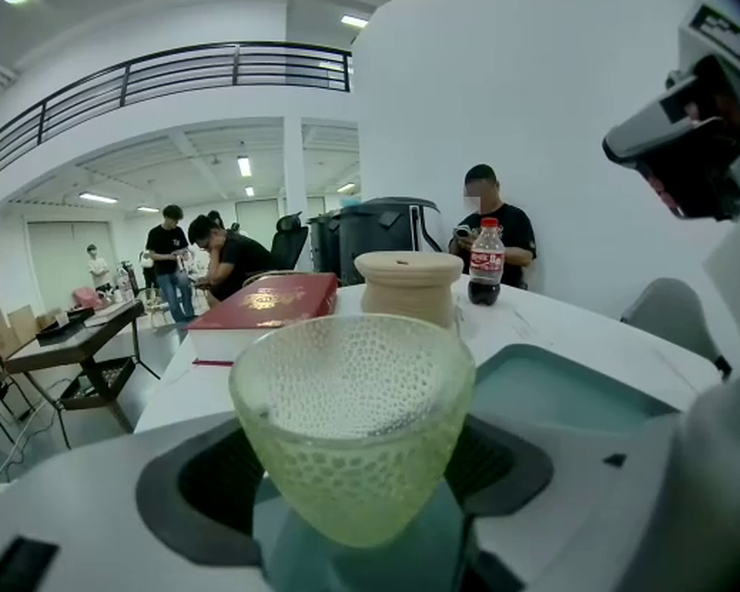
The distance between the lens and the spot at pixel x=402, y=304 is 0.28 metres.
The image puts the spot at pixel x=456, y=207 at a depth of 1.49 metres.
Seen from the camera, the spot at pixel x=378, y=307 lies at a depth of 0.31 metres.
Measured from the camera, the spot at pixel x=444, y=277 is 0.27 metres away.
The segment joining the spot at pixel x=273, y=171 and the spot at pixel x=378, y=307 has a length of 5.31 metres.
Relative to the camera, the spot at pixel x=273, y=171 is deeper than the spot at pixel x=392, y=159 by 2.20 metres.
The distance between the lens and the spot at pixel x=466, y=137 is 1.27 metres.
The real-world distance between the spot at pixel x=466, y=137 and the spot at pixel x=392, y=159 is approximately 0.92 metres.
